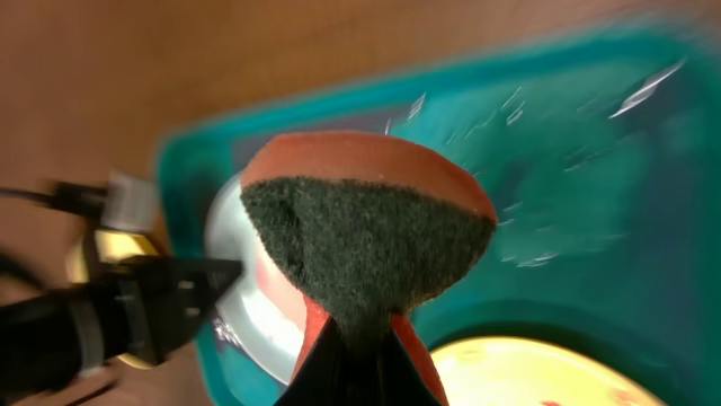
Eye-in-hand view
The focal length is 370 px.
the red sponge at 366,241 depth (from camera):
0.08 meters.
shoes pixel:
Shoes not found.
